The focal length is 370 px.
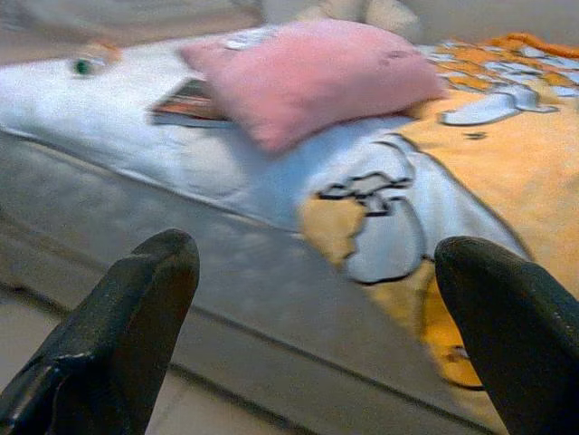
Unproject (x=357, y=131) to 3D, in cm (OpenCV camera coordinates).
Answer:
(10.3, -12.4, 56.1)

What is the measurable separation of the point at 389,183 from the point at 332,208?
0.251ft

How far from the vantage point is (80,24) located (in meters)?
0.994

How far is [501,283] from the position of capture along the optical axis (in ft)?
0.246

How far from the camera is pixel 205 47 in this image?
1.805 ft

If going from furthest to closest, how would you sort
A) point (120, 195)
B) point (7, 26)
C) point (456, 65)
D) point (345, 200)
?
point (456, 65)
point (7, 26)
point (120, 195)
point (345, 200)

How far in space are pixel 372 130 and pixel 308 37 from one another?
6.51 inches

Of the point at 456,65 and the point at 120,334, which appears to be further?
the point at 456,65

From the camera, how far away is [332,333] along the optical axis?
533 millimetres

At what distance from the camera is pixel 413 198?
432 millimetres

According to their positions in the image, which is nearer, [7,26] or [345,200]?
[345,200]

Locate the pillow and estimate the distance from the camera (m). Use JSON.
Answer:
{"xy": [311, 77], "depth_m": 0.476}

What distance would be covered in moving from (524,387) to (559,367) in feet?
0.037

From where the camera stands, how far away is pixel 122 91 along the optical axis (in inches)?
28.45

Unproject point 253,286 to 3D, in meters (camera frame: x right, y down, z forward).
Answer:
(-0.058, 0.117, 0.574)

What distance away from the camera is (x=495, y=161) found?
0.433 metres

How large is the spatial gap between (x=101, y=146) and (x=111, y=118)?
0.055 m

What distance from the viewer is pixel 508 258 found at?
0.080 meters
